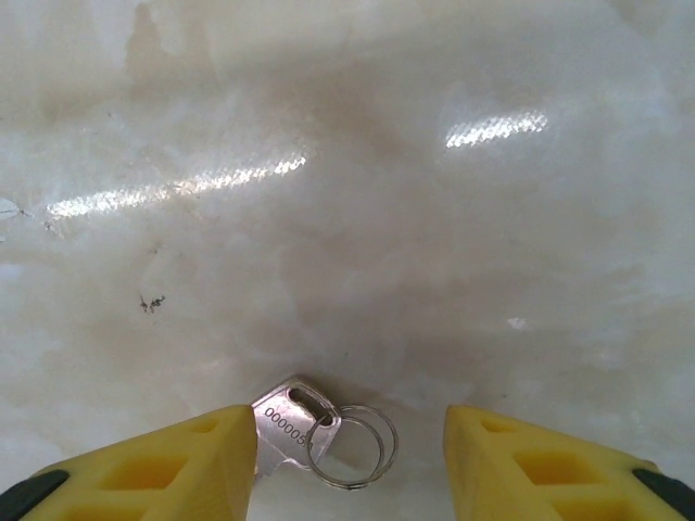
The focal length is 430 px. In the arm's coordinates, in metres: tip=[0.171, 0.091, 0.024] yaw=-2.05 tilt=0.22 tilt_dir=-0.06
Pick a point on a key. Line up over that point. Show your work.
Key: at (286, 422)
Going straight down, the gripper lands at: (356, 384)
Error right in the picture ~ -0.018 m
Error up in the picture ~ -0.011 m
Picture right, in the arm's axes = (cos(yaw), sin(yaw)) = (cos(-2.05), sin(-2.05)) = (-0.461, -0.887)
Picture up, in the arm's axes = (-sin(yaw), cos(yaw)) = (0.887, -0.461)
Move = error right * picture right + error up * picture up = -0.018 * (-0.461, -0.887) + (-0.011) * (0.887, -0.461) = (-0.001, 0.021) m
Goal = tip + move = (0.171, 0.091) + (-0.001, 0.021) = (0.170, 0.112) m
Distance to move = sqrt((-0.001)**2 + 0.021**2) = 0.021 m
Lined up to begin with (within 0.02 m)? 0.021 >= 0.02, so no
